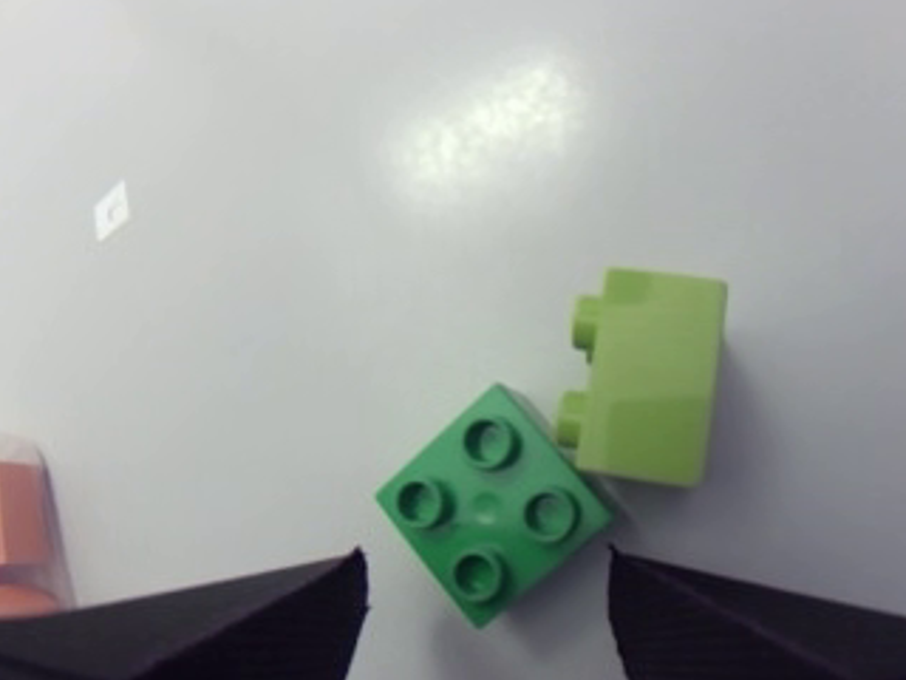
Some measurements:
### Is the green brick at (491, 502) small enough across to fit a 10mm opening?
no

